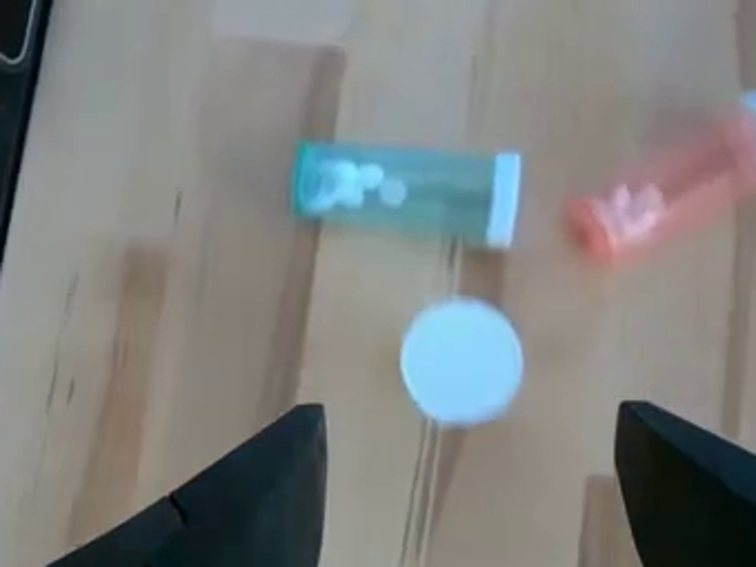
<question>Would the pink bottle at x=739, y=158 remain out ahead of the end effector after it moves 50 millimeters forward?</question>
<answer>yes</answer>
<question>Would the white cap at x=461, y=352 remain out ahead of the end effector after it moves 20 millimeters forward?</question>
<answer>yes</answer>
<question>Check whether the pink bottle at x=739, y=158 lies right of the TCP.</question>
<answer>yes</answer>
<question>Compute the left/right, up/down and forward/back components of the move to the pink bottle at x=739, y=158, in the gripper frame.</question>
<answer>86 millimeters to the right, then 22 millimeters up, then 122 millimeters forward</answer>
